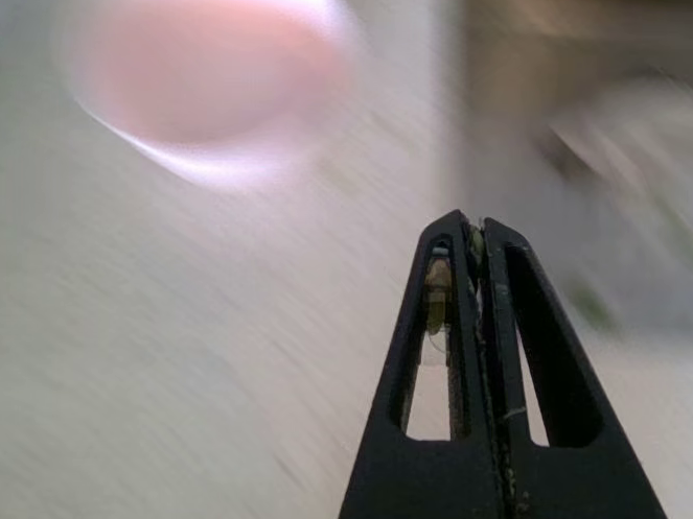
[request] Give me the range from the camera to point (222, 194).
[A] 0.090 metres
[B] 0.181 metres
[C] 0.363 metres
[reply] C
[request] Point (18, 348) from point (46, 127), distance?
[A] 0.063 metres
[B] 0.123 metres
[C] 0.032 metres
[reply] B
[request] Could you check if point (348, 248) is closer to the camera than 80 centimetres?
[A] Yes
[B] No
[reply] A
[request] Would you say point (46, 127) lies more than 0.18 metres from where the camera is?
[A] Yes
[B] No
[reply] A
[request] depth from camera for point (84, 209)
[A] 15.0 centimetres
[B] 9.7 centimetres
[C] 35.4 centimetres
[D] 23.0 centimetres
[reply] C
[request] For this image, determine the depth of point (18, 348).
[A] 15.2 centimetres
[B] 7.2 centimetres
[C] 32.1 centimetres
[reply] C
